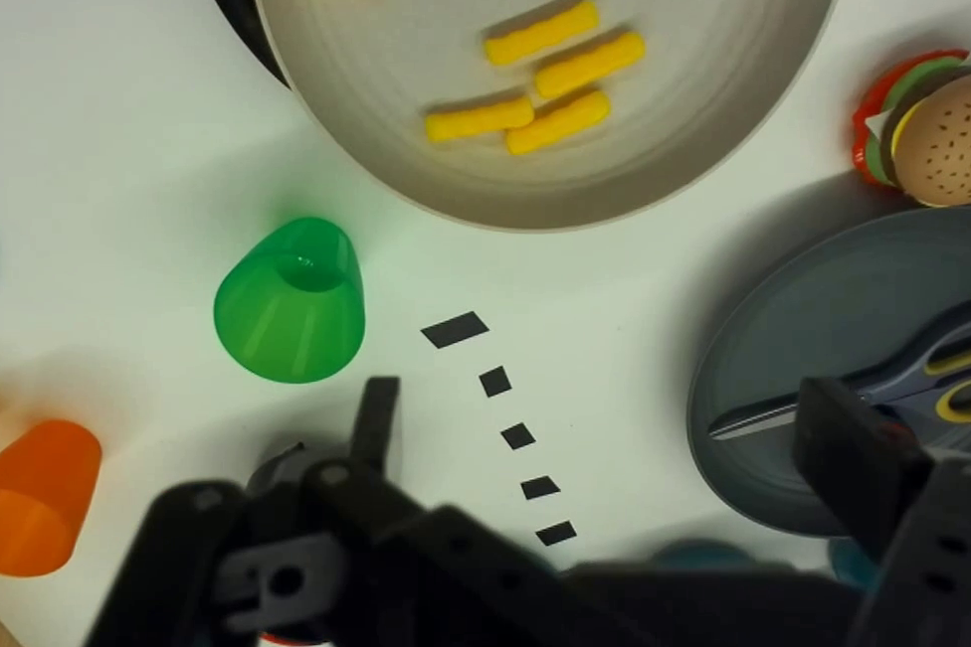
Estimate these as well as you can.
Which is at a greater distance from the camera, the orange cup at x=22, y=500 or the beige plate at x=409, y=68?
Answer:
the orange cup
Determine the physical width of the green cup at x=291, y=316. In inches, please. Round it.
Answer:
3 inches
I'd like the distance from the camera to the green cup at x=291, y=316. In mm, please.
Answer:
385 millimetres
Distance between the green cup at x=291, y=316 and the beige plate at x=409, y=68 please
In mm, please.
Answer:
141 millimetres
